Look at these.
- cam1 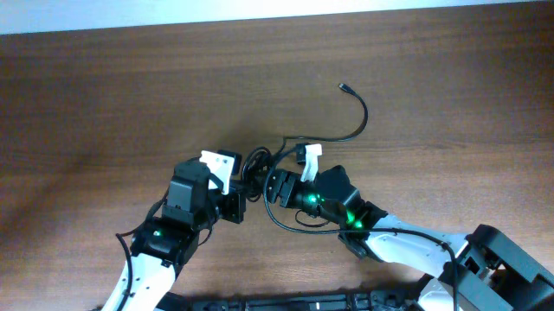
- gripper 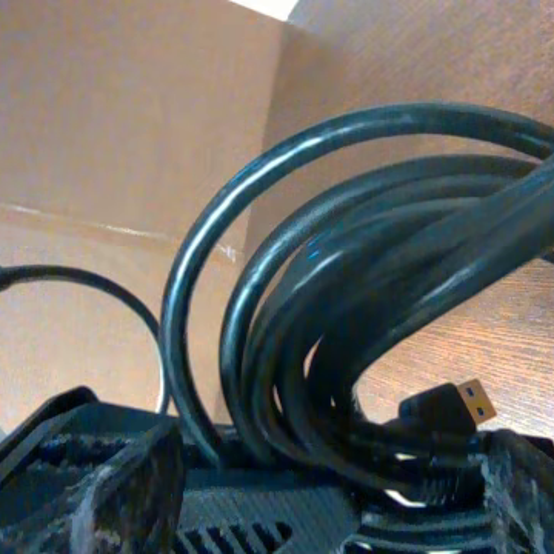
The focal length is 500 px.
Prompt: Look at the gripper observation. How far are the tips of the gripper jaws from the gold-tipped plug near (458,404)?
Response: 4.9 cm

